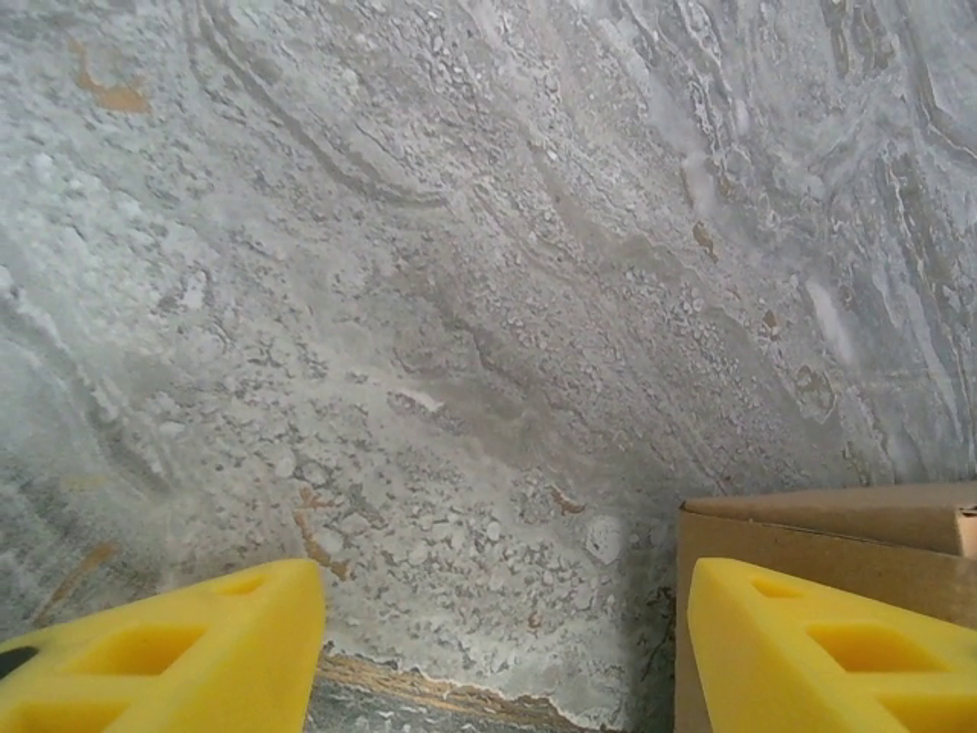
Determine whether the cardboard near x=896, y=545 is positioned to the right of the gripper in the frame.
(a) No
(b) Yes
(b)
